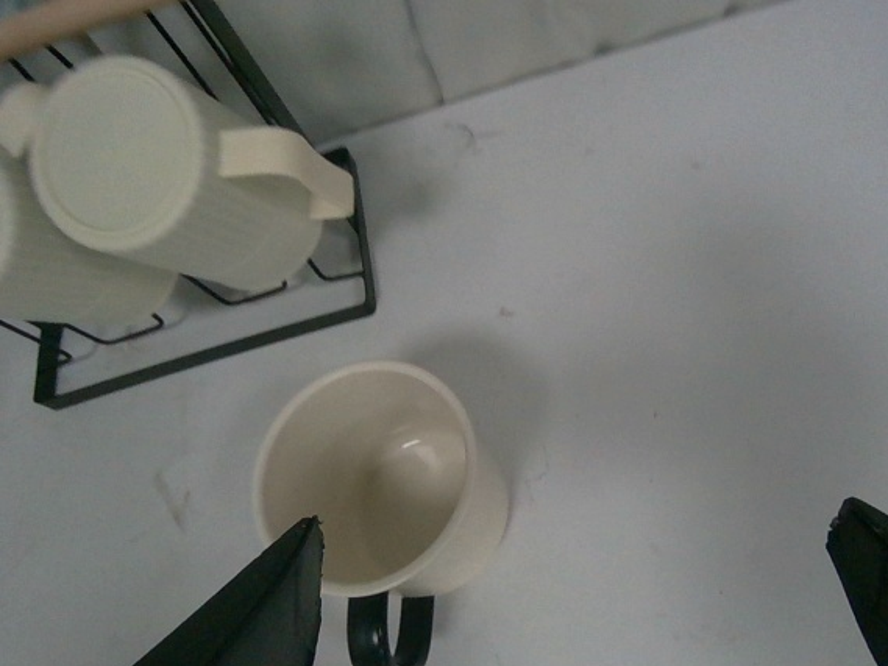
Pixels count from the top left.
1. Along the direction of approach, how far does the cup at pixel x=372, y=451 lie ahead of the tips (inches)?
7.6 inches along the approach axis.
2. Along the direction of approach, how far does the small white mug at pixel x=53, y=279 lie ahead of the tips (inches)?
6.7 inches along the approach axis.
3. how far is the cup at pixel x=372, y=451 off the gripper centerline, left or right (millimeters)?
It's 77 millimeters to the left.
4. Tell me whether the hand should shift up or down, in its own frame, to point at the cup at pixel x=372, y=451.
In the tool frame, pointing straight at the cup at pixel x=372, y=451 requires the gripper to move down.
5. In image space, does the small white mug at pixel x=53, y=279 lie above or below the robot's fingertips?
The small white mug at pixel x=53, y=279 appears above the robot's fingertips in the photo.
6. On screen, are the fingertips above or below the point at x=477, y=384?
In the picture, the fingertips are below the point at x=477, y=384.
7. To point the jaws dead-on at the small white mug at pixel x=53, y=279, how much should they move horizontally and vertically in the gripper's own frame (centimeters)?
Go 19.7 centimeters to the left and 2.3 centimeters down.
